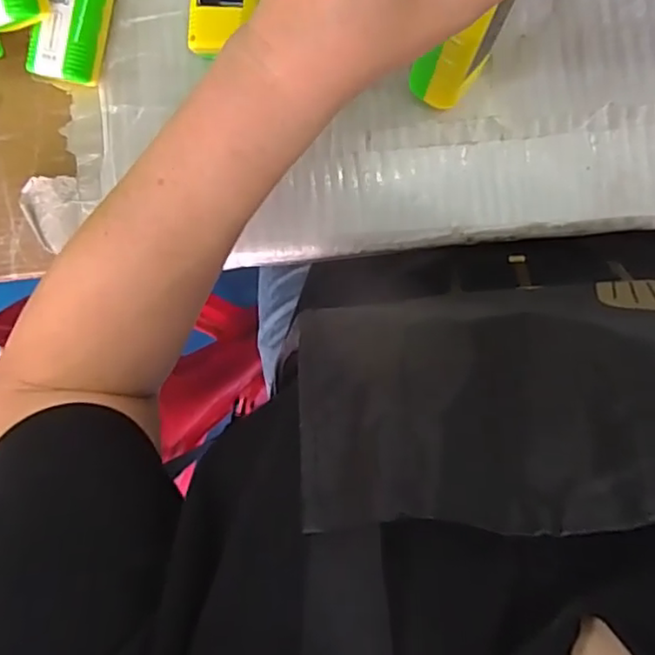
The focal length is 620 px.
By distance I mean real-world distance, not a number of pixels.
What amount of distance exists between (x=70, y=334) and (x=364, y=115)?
0.21m

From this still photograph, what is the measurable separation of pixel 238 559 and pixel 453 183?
24.3 cm

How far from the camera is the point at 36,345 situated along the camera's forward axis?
27.6 centimetres

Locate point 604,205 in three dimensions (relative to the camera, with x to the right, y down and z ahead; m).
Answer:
(0.158, -0.073, 0.357)

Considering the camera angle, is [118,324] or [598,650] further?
[118,324]

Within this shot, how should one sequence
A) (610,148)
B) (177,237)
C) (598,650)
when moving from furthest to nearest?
(610,148) > (177,237) > (598,650)

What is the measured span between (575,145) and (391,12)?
0.19m

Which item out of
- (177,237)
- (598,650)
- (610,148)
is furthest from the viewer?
(610,148)

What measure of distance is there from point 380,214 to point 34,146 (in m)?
0.23

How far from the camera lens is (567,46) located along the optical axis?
345 mm

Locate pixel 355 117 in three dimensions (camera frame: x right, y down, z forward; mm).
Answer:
(17, -129, 359)

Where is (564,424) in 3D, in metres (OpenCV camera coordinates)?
(0.068, 0.025, 0.192)

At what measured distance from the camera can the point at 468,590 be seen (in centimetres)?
17.5

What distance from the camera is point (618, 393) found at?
0.20 meters

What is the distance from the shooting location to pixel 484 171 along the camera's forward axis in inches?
14.06

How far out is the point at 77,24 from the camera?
332 mm

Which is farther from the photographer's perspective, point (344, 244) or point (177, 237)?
point (344, 244)

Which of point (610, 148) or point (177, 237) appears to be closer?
point (177, 237)

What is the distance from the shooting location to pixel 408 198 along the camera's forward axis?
0.36 meters

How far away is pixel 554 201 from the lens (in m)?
0.36

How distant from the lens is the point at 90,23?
33.9cm

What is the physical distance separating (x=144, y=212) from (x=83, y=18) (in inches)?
6.78

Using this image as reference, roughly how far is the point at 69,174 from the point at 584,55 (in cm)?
32.3
